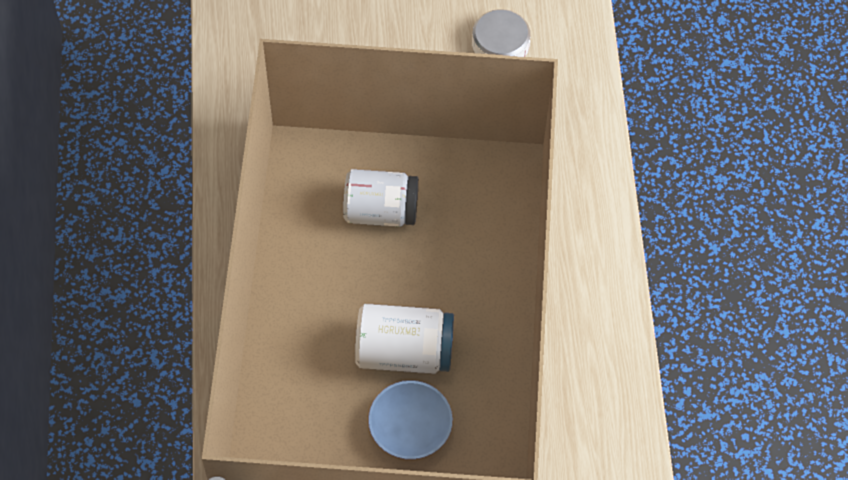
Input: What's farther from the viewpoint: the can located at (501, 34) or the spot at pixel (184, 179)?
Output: The spot at pixel (184, 179), I'd say.
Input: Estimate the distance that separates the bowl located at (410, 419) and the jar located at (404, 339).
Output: About 0.11 m, straight-line.
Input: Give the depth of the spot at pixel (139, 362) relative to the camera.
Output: Around 3.36 m.
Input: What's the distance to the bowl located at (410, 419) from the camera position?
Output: The bowl located at (410, 419) sits about 2.46 m away.
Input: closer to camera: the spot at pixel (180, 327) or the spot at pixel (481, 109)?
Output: The closer one is the spot at pixel (481, 109).
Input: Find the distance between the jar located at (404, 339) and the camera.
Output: The camera is 2.43 m from the jar located at (404, 339).
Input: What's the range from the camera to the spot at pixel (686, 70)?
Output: Somewhere near 3.66 m.
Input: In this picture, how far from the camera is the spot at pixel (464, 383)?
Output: The camera is 2.49 m from the spot at pixel (464, 383).
